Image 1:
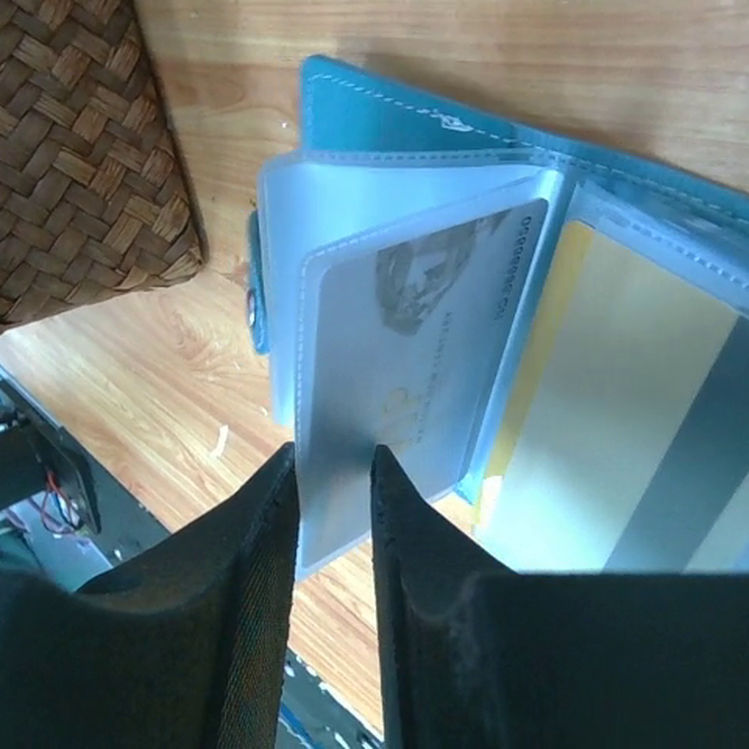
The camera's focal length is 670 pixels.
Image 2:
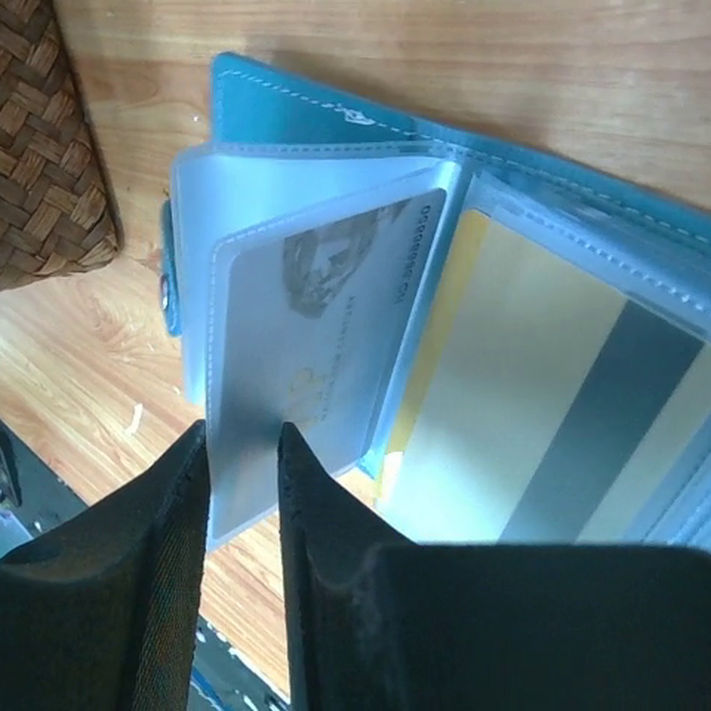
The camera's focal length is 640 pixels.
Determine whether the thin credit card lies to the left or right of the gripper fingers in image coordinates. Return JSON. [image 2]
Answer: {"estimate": "right"}
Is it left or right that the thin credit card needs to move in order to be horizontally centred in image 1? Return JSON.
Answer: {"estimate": "left"}
